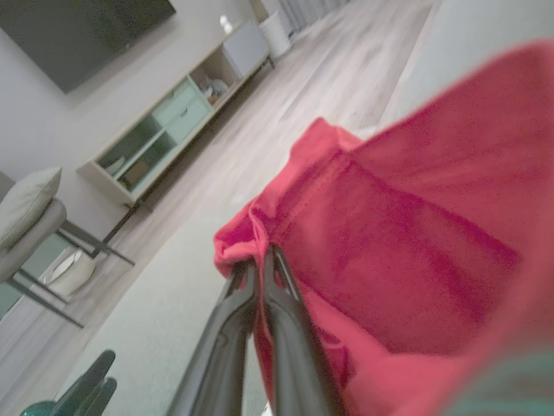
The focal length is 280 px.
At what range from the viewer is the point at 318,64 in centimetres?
215.2

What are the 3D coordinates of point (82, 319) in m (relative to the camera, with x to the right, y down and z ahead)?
(-1.062, 0.604, 1.428)

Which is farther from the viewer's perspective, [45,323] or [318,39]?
[318,39]

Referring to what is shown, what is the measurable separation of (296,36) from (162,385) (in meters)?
3.775

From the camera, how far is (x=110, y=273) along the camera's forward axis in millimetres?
1608

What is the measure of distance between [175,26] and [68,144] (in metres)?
1.356

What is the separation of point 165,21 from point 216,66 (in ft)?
1.692

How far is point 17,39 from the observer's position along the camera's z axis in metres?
1.605

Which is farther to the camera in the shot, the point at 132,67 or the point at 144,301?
the point at 132,67

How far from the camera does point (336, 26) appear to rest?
2.651 meters

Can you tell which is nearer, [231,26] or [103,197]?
[103,197]

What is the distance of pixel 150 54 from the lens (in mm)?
2273

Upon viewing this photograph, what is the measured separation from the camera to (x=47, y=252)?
1.888 m

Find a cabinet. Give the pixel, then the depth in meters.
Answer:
[165,127], 1.996 meters

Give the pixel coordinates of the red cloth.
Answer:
(395, 242)

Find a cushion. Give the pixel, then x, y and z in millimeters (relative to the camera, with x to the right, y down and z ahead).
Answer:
(10, 225), at (-1119, 70, 1093)

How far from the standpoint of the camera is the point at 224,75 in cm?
260.0

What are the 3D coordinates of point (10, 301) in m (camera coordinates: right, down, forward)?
(-2.135, 0.743, 2.032)

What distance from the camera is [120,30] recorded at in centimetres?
204.2

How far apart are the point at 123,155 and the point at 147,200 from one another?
40.7 cm
